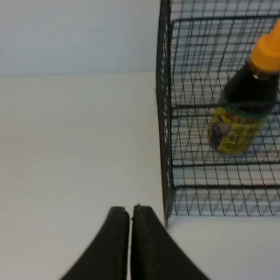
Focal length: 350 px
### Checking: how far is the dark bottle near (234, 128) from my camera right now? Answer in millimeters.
Roughly 381 mm.

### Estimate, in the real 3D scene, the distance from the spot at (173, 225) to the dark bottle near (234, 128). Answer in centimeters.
Roughly 13.4 cm.

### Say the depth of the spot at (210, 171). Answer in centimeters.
Roughly 45.8 cm.

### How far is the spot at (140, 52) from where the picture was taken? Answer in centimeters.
Roughly 53.0 cm.

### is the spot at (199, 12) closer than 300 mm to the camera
No.

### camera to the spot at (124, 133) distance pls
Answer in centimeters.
Roughly 49.4 cm.

